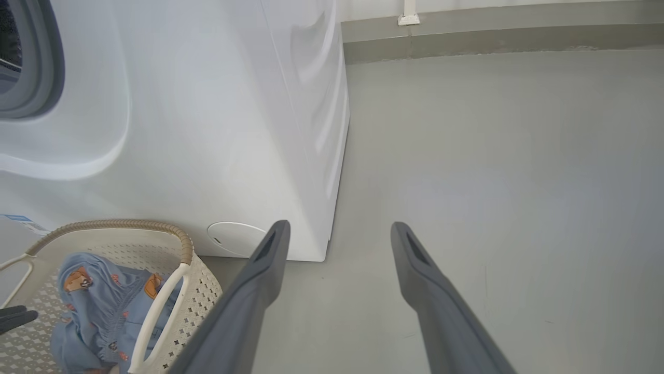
Euclidean the basket at x=120, y=226–the washing machine at x=207, y=130 ... 263mm
lens-to-basket at x=120, y=226 distance ... 355mm
range offset the round service cover at x=236, y=239 behind the washing machine at x=207, y=130 ... 147mm
